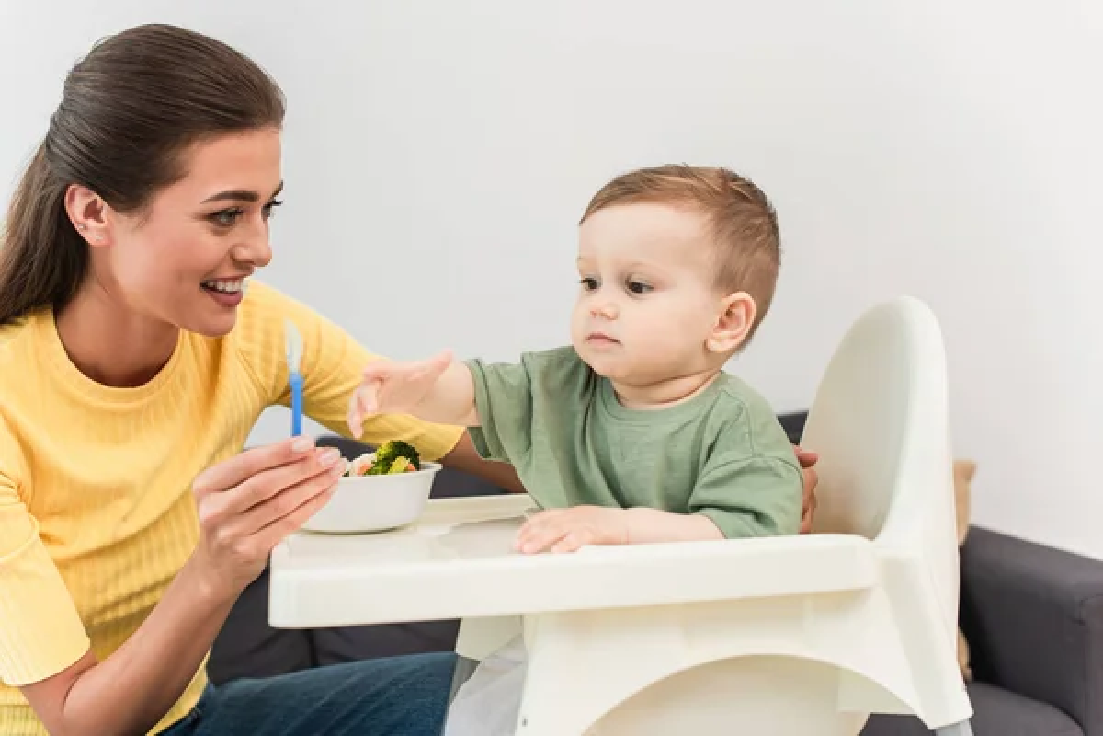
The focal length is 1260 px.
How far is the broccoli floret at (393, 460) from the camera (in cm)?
112.2
